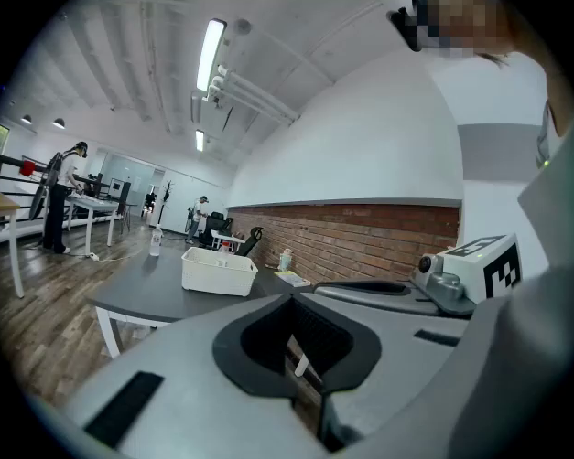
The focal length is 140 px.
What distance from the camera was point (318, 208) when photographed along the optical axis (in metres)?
1.232

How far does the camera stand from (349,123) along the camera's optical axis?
0.920 meters

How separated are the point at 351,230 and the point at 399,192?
410 mm

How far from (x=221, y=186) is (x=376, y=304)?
5.691m

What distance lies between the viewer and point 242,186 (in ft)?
10.971

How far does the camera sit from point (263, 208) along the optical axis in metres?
2.235

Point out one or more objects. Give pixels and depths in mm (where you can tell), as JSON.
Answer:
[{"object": "brick wall", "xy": [361, 240], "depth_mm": 837}, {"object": "clear bottle", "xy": [156, 240]}, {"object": "box", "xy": [220, 272], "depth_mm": 578}]

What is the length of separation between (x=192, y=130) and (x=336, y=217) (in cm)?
516.0

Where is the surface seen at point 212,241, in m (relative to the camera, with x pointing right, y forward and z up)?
(-1.773, 3.084, -0.302)

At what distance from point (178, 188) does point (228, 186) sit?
71.80 inches

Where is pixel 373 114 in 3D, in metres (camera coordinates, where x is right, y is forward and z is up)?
(0.634, 0.736, 0.847)

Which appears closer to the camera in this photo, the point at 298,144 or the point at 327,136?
the point at 327,136

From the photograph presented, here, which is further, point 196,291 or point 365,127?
point 365,127

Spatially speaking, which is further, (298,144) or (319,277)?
(298,144)

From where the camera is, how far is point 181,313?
378 mm

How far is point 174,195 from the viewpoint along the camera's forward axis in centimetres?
401.1

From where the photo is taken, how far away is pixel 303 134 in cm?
148.7

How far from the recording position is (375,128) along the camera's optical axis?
71.6cm
